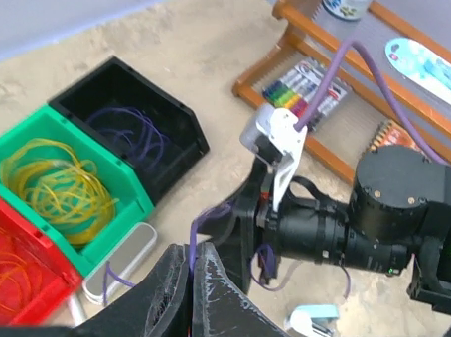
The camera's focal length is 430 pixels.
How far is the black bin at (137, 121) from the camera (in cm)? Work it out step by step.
Real span ≈ 18.3 cm
Edge pixels: (86, 75), (187, 171)
Span in pixels = √((187 − 86)² + (171 − 75)²) = 139 px
Distance from the camera = focal length × real span ÷ span in pixels = 430 × 18.3 ÷ 139 = 56.6 cm
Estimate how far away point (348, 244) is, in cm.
35.0
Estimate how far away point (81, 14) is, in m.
0.699
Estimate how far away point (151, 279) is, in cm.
10.5
